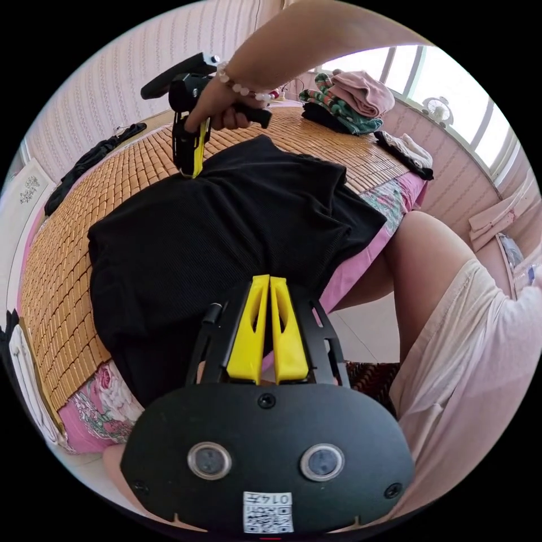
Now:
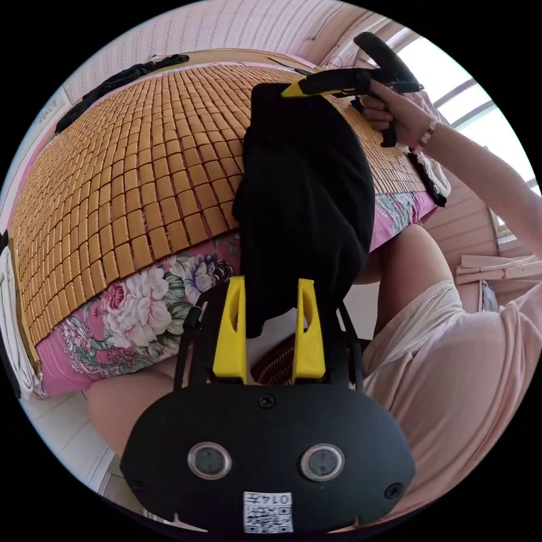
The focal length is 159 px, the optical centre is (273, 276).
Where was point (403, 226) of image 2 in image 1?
[399, 219]
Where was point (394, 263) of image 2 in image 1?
[403, 267]
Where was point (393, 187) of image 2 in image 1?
[371, 181]
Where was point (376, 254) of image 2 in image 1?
[381, 263]
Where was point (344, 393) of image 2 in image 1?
on the gripper
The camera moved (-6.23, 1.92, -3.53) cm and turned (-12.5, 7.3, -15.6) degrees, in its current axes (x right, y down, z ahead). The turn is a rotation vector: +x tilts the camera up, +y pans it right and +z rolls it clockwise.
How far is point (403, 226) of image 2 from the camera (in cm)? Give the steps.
Same point in image 1: (399, 219)
Lens distortion: too large to triangulate
Estimated depth ≈ 31.3 cm
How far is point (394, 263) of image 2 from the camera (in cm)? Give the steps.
Same point in image 1: (403, 267)
Lens distortion: too large to triangulate
Estimated depth ≈ 29.5 cm
